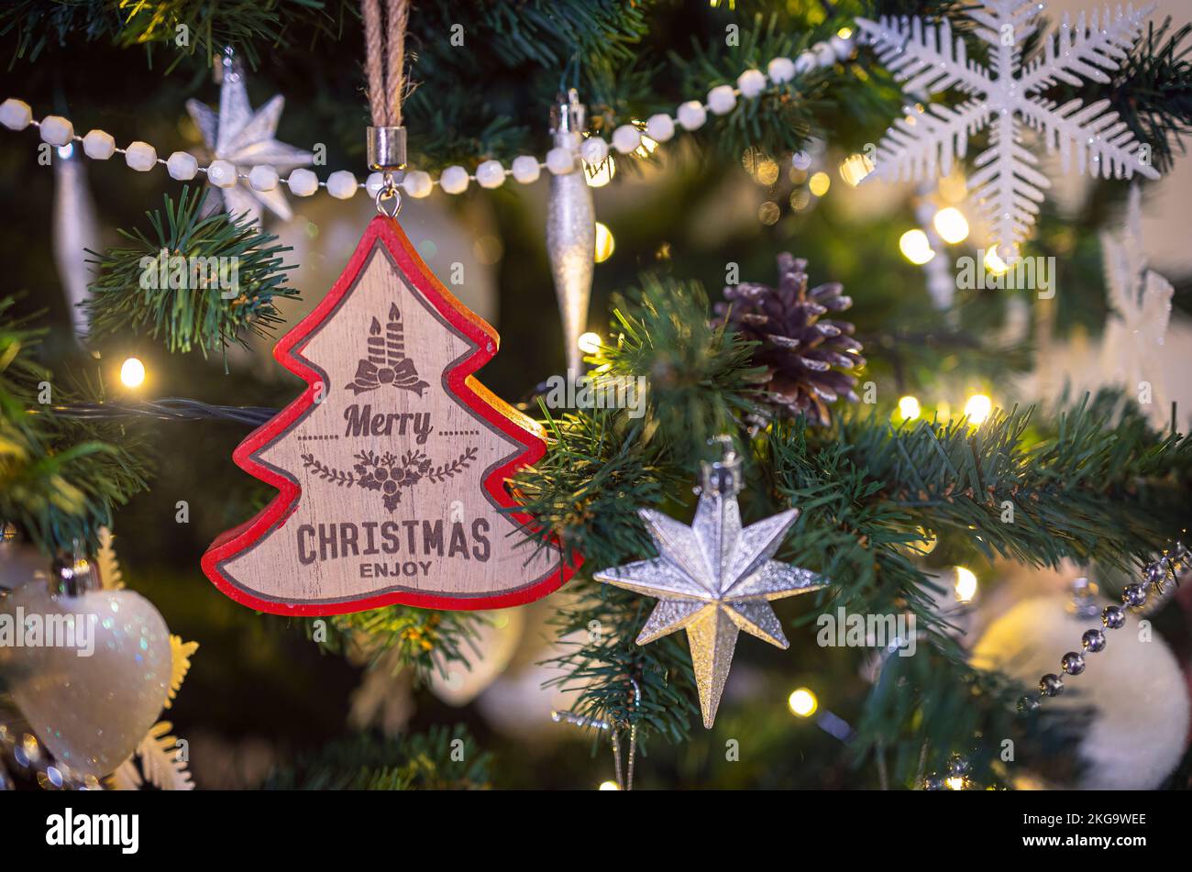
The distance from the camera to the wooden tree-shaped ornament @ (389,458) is 27.9 centimeters.
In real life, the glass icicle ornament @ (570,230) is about 8.3 centimeters long.
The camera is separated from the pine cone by 29.2 centimeters.
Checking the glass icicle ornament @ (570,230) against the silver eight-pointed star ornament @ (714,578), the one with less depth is the silver eight-pointed star ornament.
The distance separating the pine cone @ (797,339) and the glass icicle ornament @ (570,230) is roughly 7.3 centimeters.
